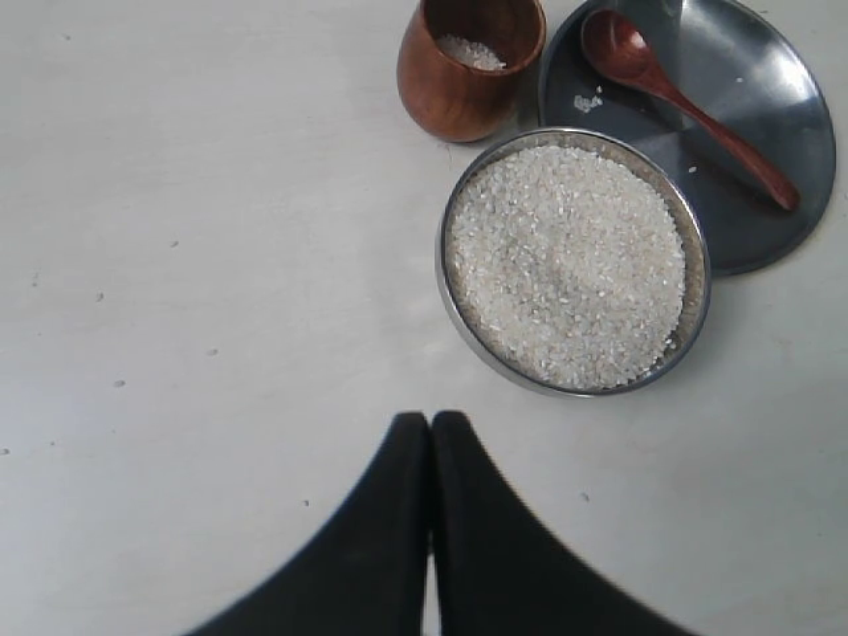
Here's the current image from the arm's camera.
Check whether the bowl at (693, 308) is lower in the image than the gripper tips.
No
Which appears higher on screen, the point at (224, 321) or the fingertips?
The point at (224, 321)
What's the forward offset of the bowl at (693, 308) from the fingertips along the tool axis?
7.9 inches
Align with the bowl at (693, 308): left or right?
Right
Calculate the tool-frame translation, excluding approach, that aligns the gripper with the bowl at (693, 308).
Right: 5.2 inches, down: 2.0 inches
